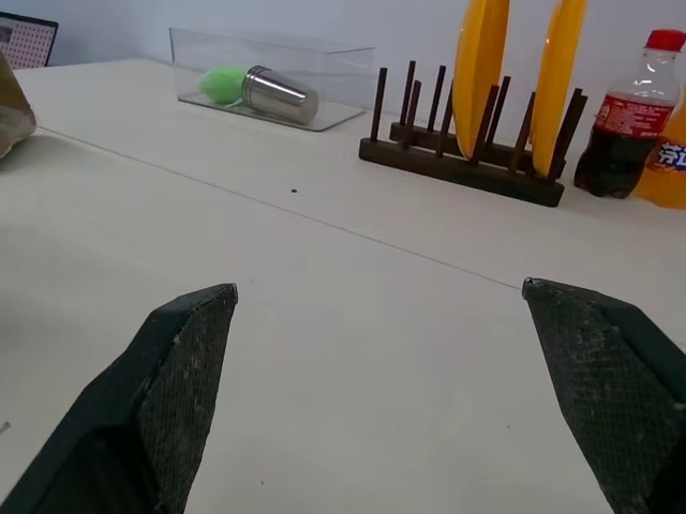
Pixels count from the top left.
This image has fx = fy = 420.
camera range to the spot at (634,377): 66 mm.
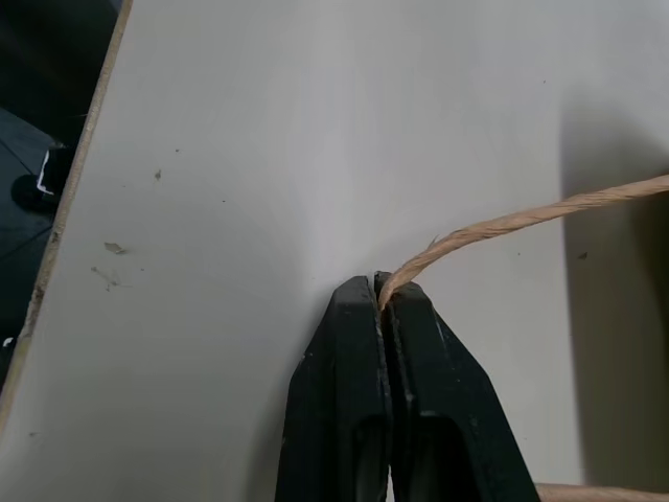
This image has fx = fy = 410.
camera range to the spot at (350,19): 116 mm.
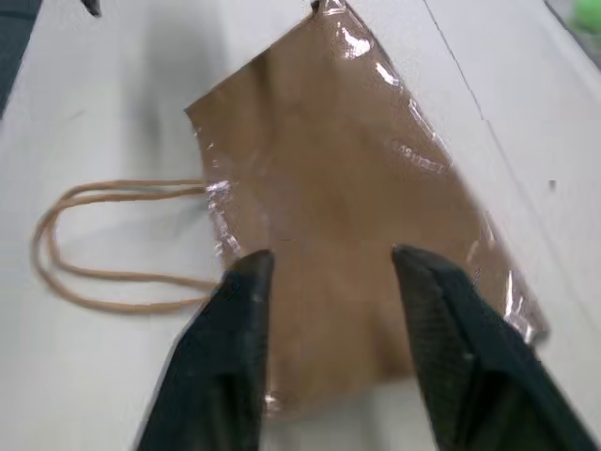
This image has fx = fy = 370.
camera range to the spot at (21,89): 256 mm.
